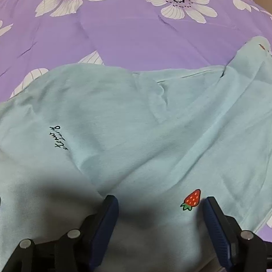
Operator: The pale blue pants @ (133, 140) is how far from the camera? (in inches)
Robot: 5.2 in
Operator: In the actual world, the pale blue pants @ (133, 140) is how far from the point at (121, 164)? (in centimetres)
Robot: 2.1 cm
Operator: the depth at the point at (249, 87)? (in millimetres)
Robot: 182 mm
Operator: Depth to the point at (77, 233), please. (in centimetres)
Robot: 7.1 cm
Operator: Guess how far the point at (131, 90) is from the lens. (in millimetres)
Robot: 162 mm
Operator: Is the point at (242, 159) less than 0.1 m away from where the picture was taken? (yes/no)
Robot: no
